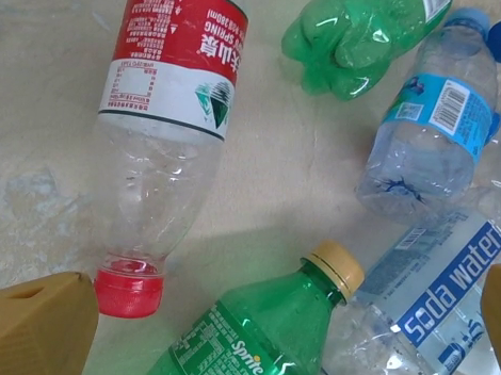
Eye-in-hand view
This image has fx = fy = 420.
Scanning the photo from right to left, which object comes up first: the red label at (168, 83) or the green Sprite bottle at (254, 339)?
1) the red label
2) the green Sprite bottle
2
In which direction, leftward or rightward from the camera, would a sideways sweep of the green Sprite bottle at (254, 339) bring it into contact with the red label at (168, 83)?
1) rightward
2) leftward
2
